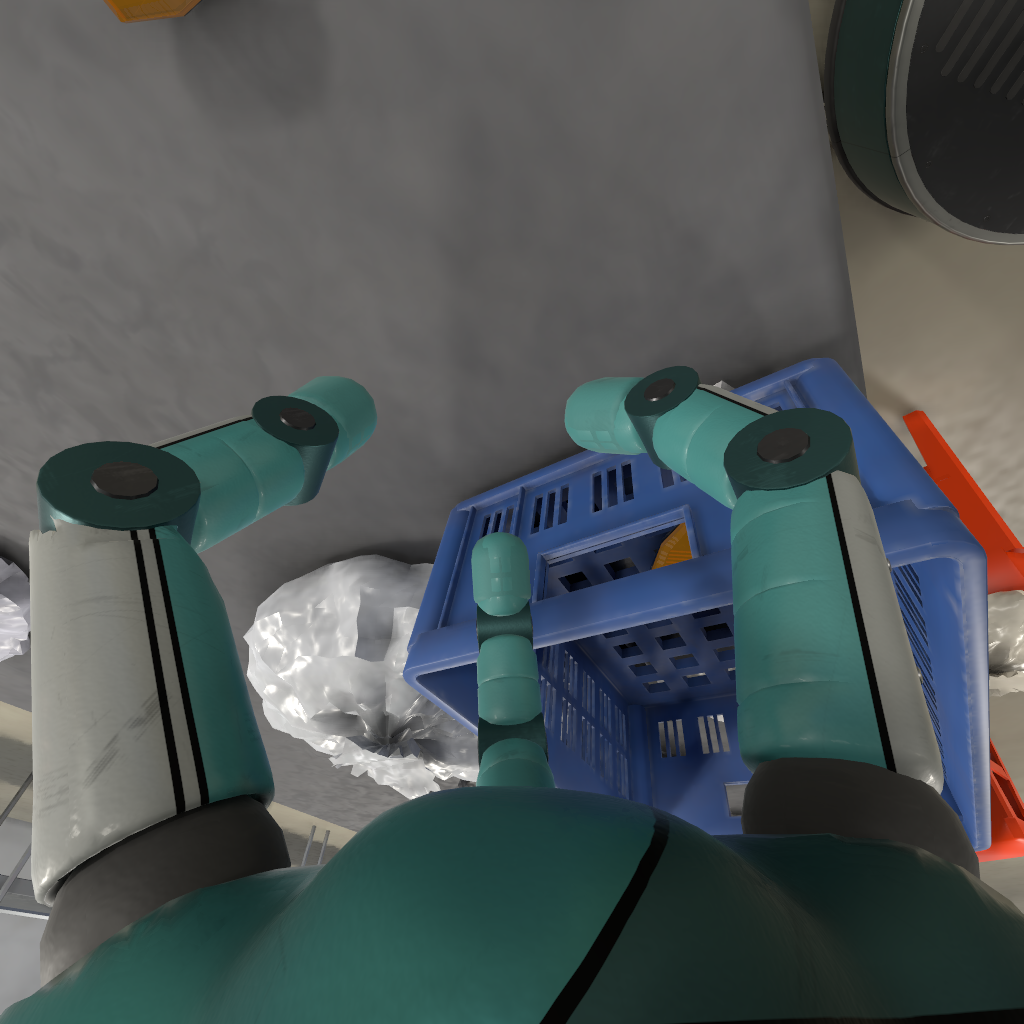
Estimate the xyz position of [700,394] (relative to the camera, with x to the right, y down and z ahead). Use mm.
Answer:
(38, -24, 98)

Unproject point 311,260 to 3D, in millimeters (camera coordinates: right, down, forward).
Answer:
(-124, -156, 300)

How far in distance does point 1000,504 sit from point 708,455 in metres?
1.752

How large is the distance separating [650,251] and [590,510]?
16.1 cm

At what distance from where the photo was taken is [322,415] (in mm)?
104

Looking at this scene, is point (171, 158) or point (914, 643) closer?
point (171, 158)

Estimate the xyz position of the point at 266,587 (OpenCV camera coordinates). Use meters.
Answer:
(-0.269, 0.083, 0.531)

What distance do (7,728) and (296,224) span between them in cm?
377.1

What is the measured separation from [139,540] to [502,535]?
10.3 cm

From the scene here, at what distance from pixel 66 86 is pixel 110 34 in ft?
0.128

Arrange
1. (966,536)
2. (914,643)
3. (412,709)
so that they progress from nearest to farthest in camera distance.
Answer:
(966,536) < (914,643) < (412,709)

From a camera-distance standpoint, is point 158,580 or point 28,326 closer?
point 158,580

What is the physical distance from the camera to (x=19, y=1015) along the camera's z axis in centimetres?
3.5

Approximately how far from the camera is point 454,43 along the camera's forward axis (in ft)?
0.759

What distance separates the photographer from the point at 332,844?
13.471ft

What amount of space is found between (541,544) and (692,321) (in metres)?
0.176

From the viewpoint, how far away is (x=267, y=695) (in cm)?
49.0

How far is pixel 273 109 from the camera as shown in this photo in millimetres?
251

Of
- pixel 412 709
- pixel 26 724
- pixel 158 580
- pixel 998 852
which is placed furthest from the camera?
pixel 26 724

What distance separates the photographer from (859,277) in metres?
0.928

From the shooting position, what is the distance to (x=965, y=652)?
0.226m

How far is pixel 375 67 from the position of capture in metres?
0.238

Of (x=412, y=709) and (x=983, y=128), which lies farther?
(x=983, y=128)
